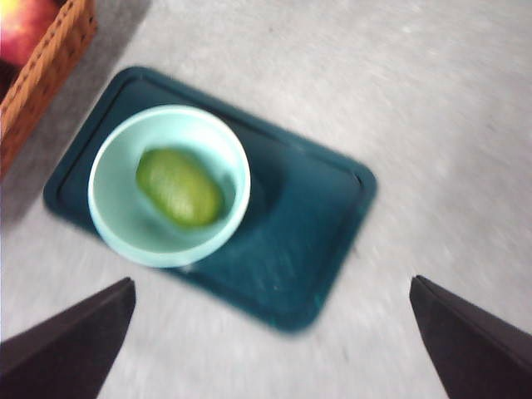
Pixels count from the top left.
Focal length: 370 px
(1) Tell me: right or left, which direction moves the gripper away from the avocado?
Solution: right
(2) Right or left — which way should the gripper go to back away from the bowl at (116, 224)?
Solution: right
